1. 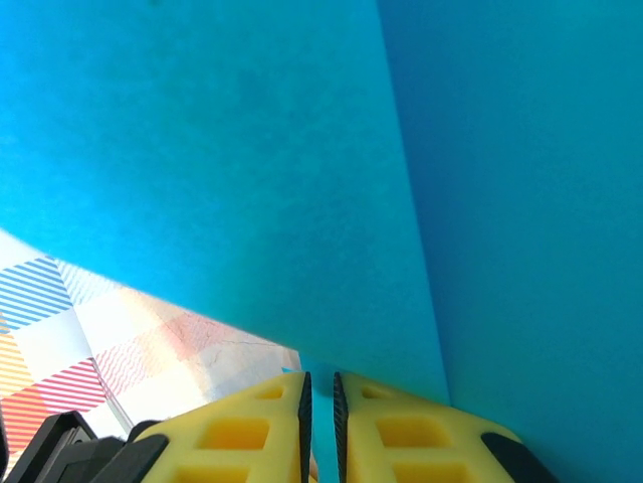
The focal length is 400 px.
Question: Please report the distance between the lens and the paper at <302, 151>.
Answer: 5.4 centimetres

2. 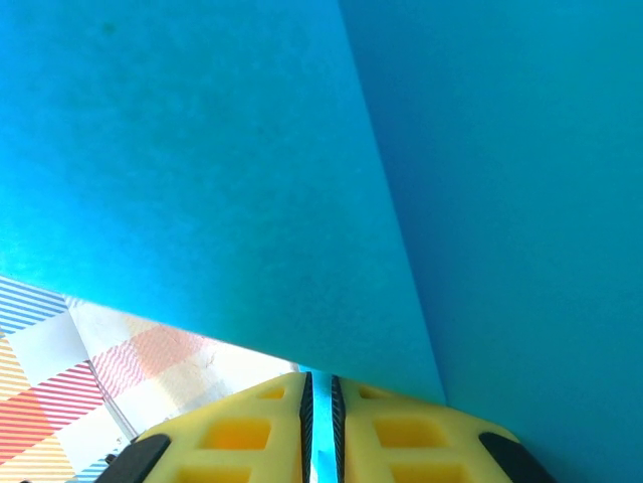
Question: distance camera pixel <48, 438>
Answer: 59.0 centimetres

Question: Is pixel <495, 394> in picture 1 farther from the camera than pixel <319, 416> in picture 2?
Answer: no

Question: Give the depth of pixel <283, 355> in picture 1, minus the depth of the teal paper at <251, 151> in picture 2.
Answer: 6.0 centimetres

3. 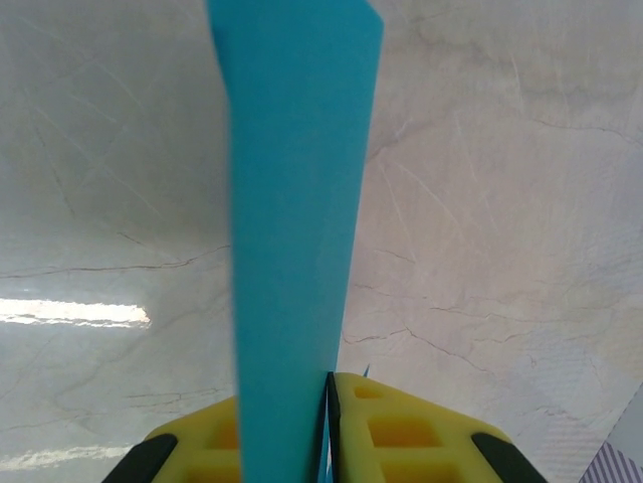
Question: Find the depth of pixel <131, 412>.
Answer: 13.5 centimetres

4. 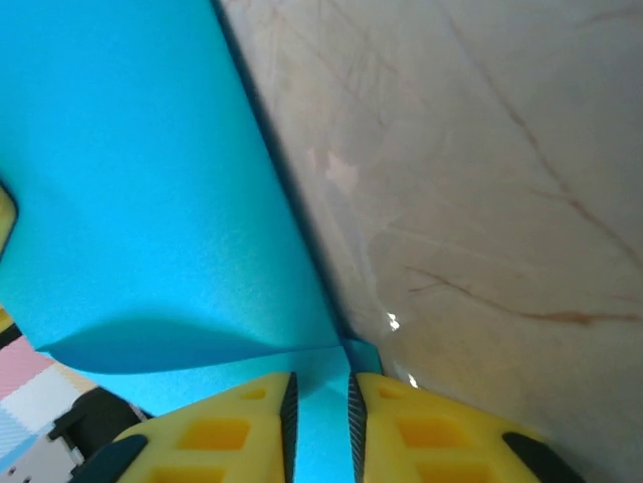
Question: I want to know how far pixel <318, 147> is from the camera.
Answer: 6.1 centimetres

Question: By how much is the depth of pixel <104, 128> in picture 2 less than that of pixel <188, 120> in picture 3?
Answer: 5.7 centimetres

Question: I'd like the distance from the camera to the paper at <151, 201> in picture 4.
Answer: 8.8 centimetres

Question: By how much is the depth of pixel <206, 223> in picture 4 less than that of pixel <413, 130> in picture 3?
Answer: 6.1 centimetres

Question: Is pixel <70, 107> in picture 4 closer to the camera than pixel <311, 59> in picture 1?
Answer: no

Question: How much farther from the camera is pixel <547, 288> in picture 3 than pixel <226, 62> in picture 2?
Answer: 19.2 centimetres

